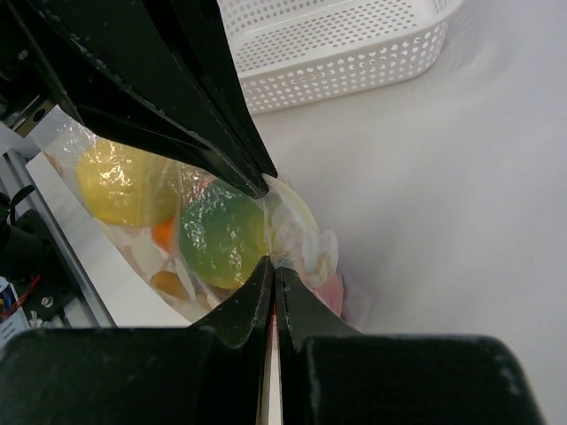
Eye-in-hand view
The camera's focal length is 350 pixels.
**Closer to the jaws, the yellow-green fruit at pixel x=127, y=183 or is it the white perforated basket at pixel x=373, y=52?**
Go with the yellow-green fruit.

